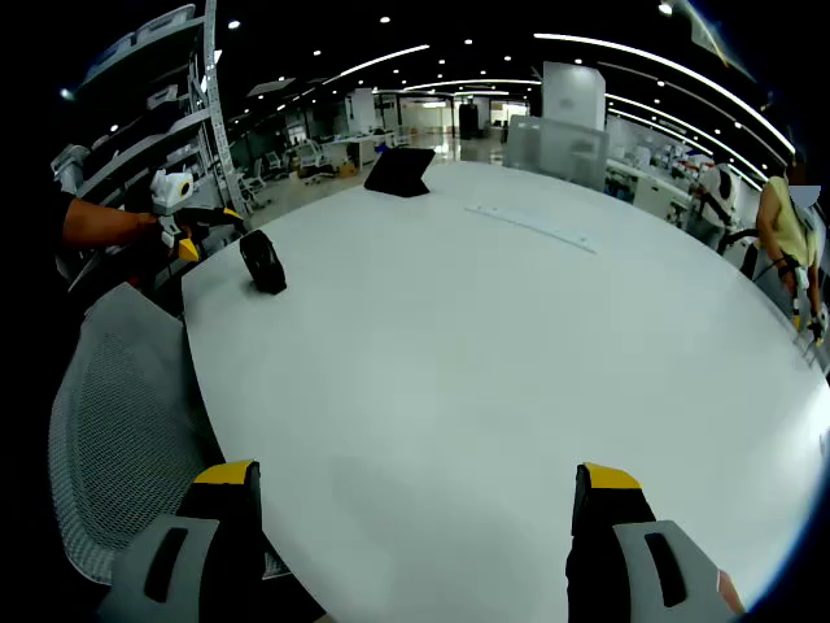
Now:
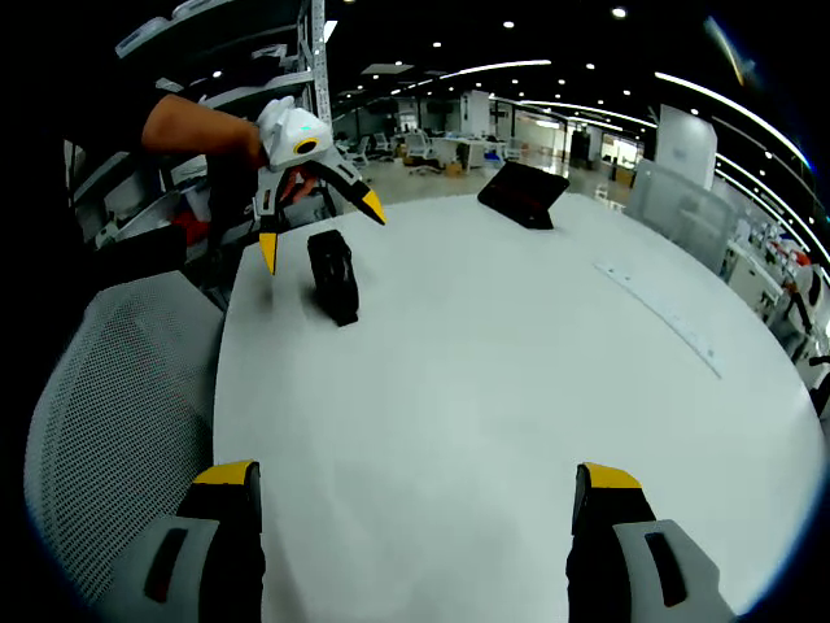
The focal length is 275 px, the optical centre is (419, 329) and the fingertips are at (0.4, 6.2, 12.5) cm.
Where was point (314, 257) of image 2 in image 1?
[247, 253]
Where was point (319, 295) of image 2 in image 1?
[255, 280]
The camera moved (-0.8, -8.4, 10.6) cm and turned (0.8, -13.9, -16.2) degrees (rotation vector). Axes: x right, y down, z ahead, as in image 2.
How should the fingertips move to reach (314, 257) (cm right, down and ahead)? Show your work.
In image 1: (247, 253)
Lens distortion: too large to triangulate
Estimated depth ≈ 29.3 cm
Right of the camera ≈ -12.1 cm
Down from the camera ≈ -8.3 cm
Offset = (right, down, depth) - fingertips = (-12.1, -8.3, 29.3) - (0.4, 6.2, 12.5) = (-12.5, -14.5, 16.8) cm
If I closed now, would that point be between the fingertips? no
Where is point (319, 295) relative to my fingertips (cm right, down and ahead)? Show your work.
In image 1: (255, 280)
Lens distortion: too large to triangulate
Estimated depth ≈ 31.6 cm
Right of the camera ≈ -12.1 cm
Down from the camera ≈ -4.1 cm
Offset = (right, down, depth) - fingertips = (-12.1, -4.1, 31.6) - (0.4, 6.2, 12.5) = (-12.5, -10.3, 19.1) cm
If I closed now, would that point be between the fingertips? no
